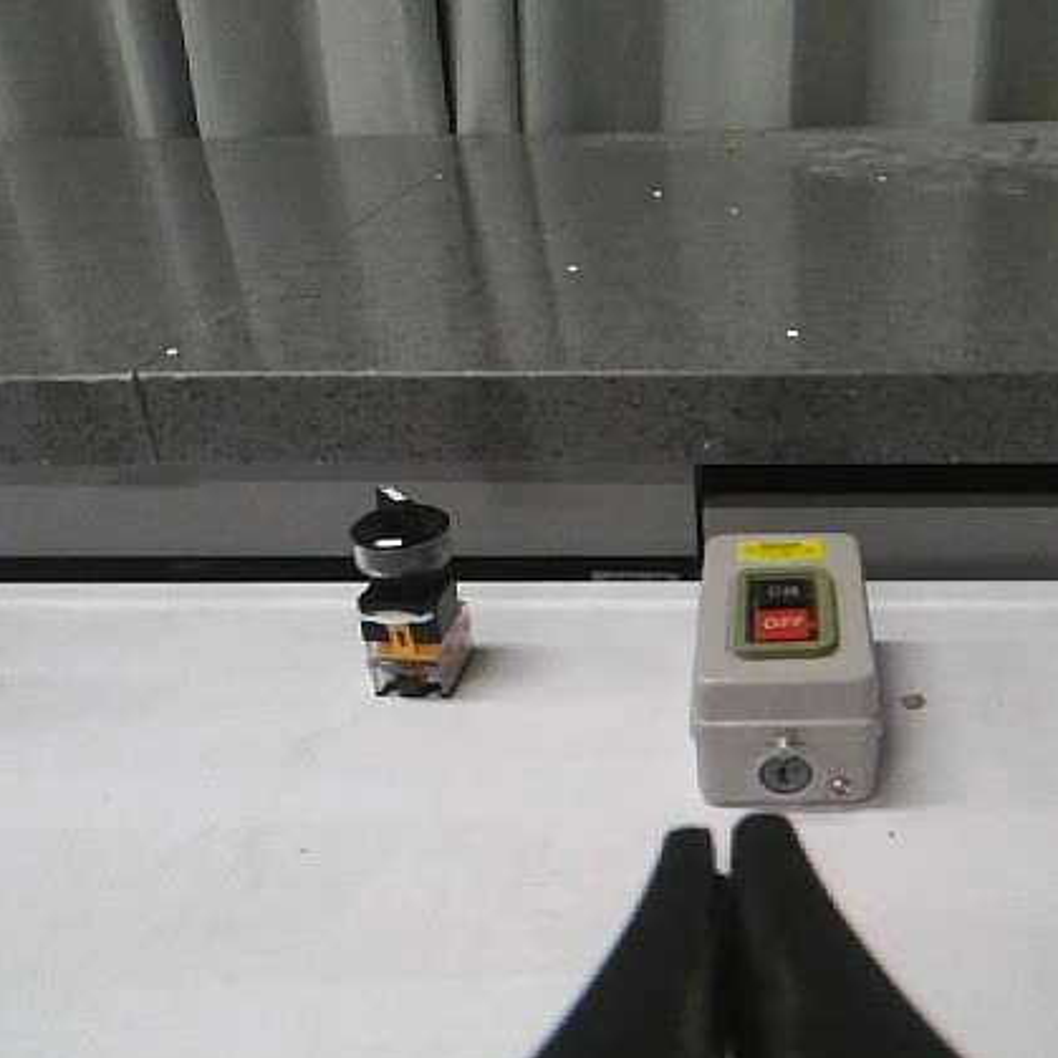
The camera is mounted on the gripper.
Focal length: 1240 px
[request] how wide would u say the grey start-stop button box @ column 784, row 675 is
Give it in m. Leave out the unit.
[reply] 0.054
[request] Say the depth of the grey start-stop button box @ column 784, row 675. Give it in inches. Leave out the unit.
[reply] 14.8
